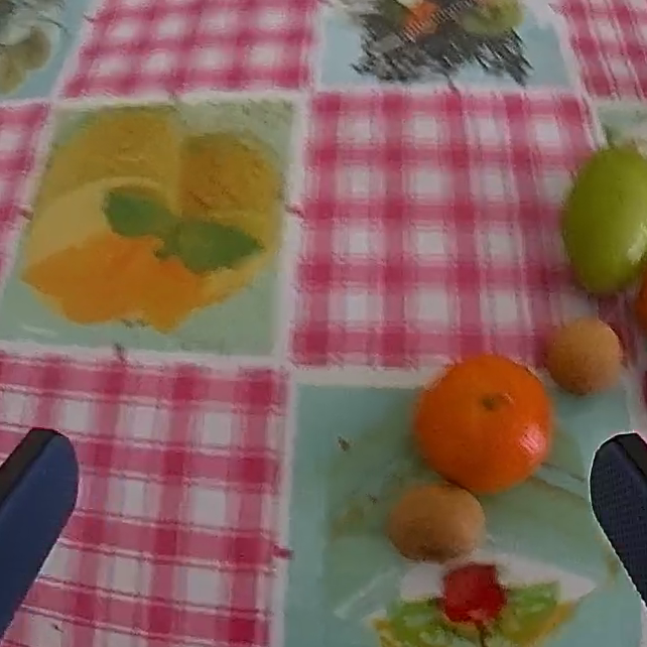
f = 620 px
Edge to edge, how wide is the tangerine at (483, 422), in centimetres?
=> Roughly 3.9 centimetres
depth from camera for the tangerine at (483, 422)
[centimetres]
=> Roughly 16.1 centimetres
